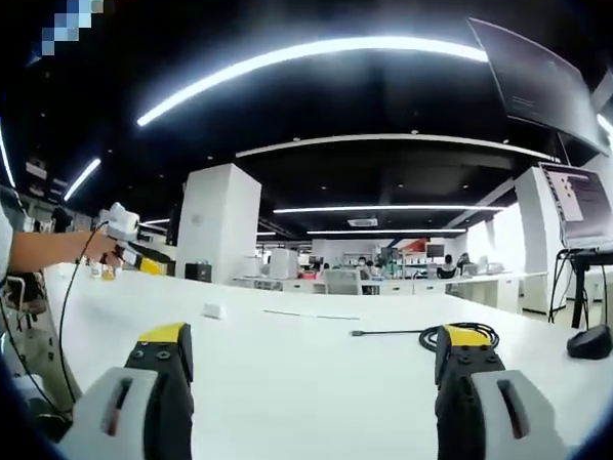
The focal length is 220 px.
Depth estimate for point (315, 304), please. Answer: around 801 millimeters
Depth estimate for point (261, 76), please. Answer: around 1934 millimeters
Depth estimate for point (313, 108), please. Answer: around 2437 millimeters
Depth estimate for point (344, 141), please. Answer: around 3050 millimeters
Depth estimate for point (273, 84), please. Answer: around 2062 millimeters
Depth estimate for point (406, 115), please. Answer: around 2349 millimeters
